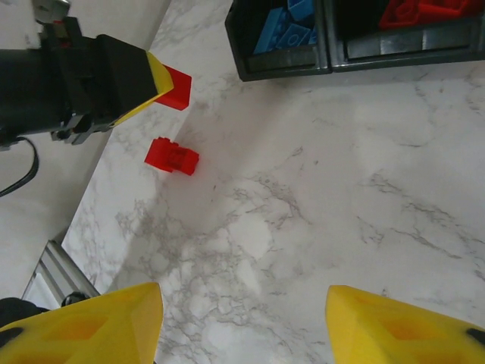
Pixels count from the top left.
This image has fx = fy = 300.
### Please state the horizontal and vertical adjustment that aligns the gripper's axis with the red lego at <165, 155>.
Left 11.2 cm, down 6.6 cm.

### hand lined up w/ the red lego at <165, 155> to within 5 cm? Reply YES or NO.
NO.

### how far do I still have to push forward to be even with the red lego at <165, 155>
About 32.6 cm.

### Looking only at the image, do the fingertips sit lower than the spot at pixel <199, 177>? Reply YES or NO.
YES.

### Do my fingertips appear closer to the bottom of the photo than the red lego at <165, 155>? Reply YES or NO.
YES.

